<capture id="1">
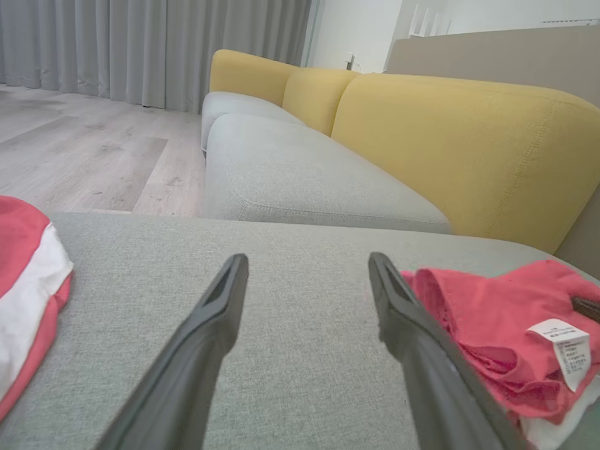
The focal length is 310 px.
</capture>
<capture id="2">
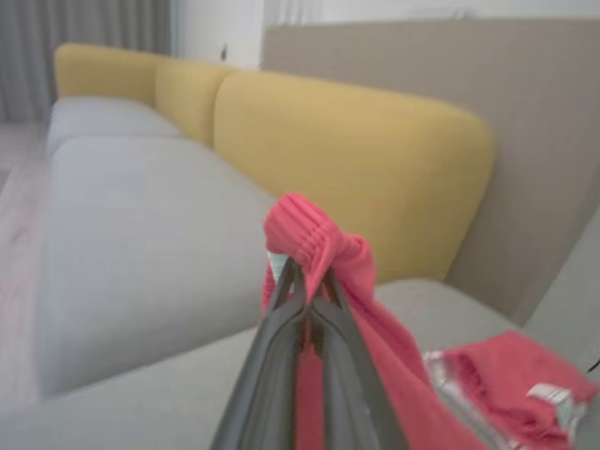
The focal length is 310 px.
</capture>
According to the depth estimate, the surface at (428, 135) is 586 mm from the camera.
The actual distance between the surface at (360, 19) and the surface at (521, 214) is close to 1147 mm.
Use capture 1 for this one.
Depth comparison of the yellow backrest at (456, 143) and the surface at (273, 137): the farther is the surface at (273, 137).
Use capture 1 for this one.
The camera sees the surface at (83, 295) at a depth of 216 mm.
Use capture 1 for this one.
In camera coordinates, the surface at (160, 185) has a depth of 1405 mm.
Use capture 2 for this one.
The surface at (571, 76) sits 599 mm from the camera.
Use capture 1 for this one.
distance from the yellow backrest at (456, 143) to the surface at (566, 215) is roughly 328 mm
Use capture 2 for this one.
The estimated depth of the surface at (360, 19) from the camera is 1377 mm.
